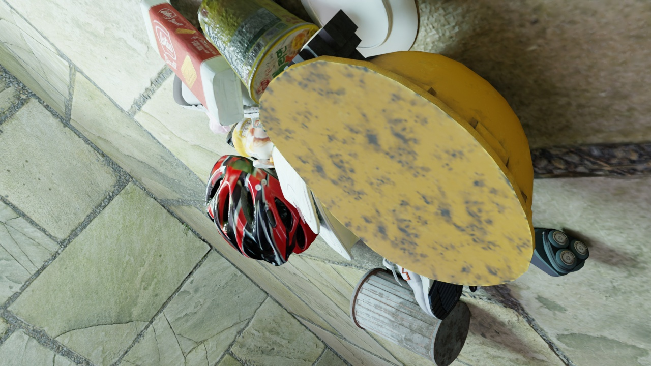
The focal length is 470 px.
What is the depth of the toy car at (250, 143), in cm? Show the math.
Edges: (255, 119), (255, 167)
Real size ≈ 8.2 cm
Size in pixels = 167 - 119 = 48 px
Depth = focal length · real size / size in pixels = 470 · 8.2 / 48 = 80.3 cm
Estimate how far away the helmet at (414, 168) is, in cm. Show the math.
Edges: (271, 141), (528, 141)
Real size ≈ 22.5 cm
Size in pixels = 528 - 271 = 257 px
Depth = focal length · real size / size in pixels = 470 · 22.5 / 257 = 41.1 cm
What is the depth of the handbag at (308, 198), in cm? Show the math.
Edges: (272, 158), (352, 246)
Real size ≈ 15.8 cm
Size in pixels = √((352 - 272)² + (246 - 158)²) = 119 px
Depth = focal length · real size / size in pixels = 470 · 15.8 / 119 = 62.4 cm
